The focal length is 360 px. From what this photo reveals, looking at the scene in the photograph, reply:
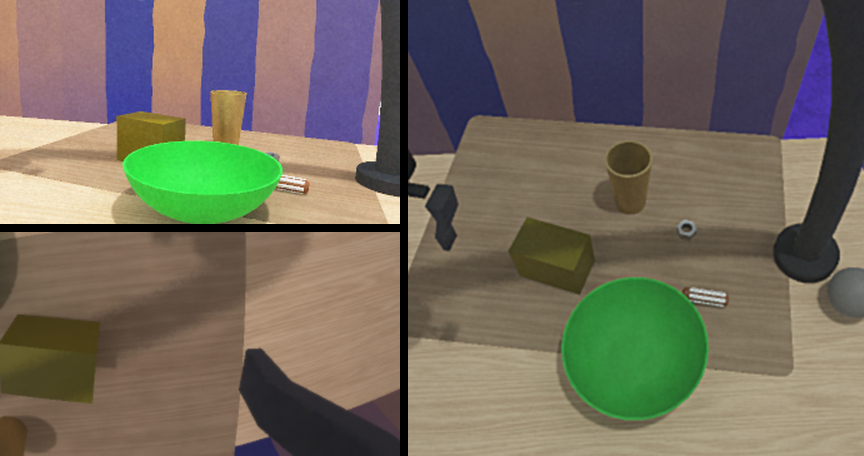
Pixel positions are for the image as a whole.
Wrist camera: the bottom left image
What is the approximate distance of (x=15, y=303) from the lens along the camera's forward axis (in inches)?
13.48

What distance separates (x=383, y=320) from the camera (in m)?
0.46

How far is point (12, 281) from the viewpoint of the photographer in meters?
0.33

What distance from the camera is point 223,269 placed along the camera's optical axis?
377mm

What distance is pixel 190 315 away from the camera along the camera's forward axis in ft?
1.29

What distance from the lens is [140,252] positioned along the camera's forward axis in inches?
13.73

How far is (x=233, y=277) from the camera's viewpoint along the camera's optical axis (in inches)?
15.10

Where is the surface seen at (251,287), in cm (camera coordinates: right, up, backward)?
(5.8, 6.2, -39.4)

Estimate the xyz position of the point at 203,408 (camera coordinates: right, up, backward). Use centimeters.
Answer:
(0.6, -8.3, -45.8)

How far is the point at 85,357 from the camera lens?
311 millimetres
